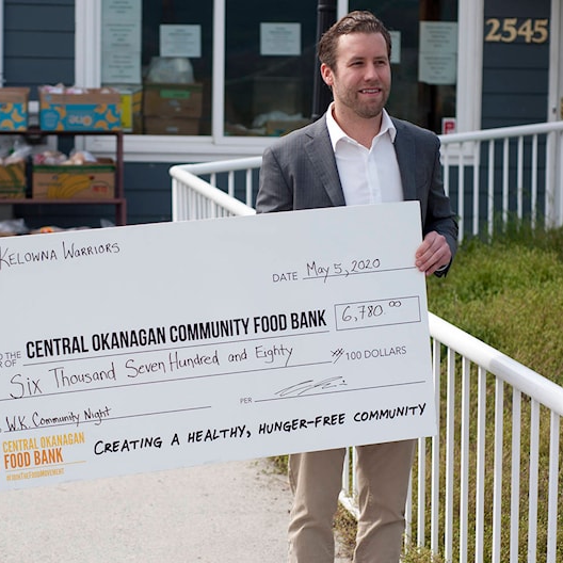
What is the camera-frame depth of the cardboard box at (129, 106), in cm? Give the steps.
Edges: (126, 85), (130, 132)
Actual size parallel to the image plane ≈ 37.0 cm
Size in the image = √((130 − 126)² + (132 − 85)²) = 47 px
Focal length ≈ 1280 px
Distance from the camera = focal length × actual size ÷ size in the image = 1280 × 37.0 ÷ 47 = 1007.7 cm
